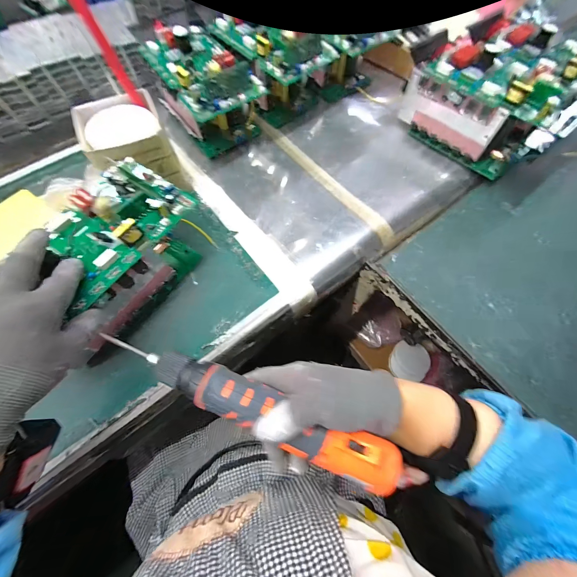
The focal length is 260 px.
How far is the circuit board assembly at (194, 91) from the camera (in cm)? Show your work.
Edges: (158, 23), (253, 137)
Physical size ≈ 27.1 cm
Size in pixels = √((253 − 158)² + (137 − 23)²) = 148 px
Distance = focal length × physical size ÷ size in pixels = 260 × 27.1 ÷ 148 = 47.6 cm
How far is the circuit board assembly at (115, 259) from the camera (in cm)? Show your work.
Edges: (121, 160), (121, 333)
Physical size ≈ 22.6 cm
Size in pixels = 333 − 160 = 173 px
Distance = focal length × physical size ÷ size in pixels = 260 × 22.6 ÷ 173 = 34.0 cm
